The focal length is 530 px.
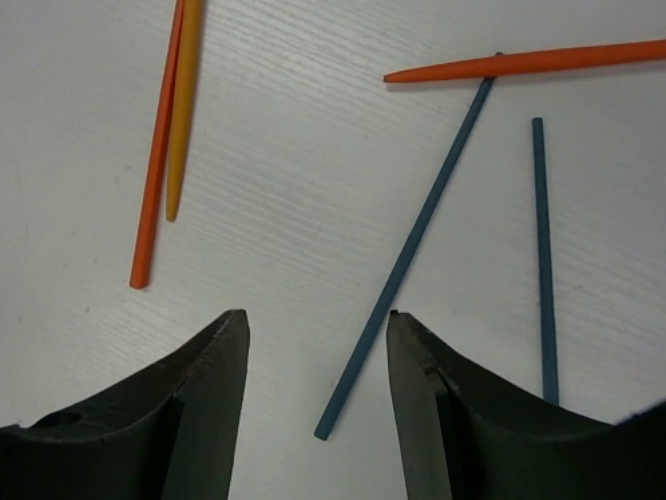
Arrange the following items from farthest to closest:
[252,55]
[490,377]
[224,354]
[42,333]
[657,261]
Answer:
[42,333] > [252,55] > [657,261] > [224,354] > [490,377]

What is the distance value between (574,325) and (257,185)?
5.96 inches

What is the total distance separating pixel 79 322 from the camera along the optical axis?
26.0 cm

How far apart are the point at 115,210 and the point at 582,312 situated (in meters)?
0.219

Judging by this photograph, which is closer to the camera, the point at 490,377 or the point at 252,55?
the point at 490,377

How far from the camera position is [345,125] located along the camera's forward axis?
235 millimetres

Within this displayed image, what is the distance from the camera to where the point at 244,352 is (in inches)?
5.72

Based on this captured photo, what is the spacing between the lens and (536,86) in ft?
0.731

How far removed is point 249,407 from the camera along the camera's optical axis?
0.249m

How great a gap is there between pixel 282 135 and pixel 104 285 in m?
0.115

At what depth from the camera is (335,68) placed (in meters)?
0.235

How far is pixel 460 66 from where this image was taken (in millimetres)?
221

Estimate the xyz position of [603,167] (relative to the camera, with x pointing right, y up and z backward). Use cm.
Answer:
(11.2, 3.4, -22.1)

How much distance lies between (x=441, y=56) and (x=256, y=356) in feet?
0.519

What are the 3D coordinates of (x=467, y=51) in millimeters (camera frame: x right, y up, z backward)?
(57, 85, -226)

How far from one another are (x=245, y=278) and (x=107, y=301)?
0.073m

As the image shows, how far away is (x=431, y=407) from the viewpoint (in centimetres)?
9.0

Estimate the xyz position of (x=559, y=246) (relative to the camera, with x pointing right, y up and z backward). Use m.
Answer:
(0.096, 0.001, -0.225)

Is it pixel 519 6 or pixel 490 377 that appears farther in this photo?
pixel 519 6

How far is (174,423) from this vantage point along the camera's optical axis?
7.8 centimetres

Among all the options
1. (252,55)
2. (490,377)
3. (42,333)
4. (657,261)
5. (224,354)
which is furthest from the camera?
(42,333)

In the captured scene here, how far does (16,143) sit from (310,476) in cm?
22.1

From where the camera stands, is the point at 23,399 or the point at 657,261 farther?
the point at 23,399
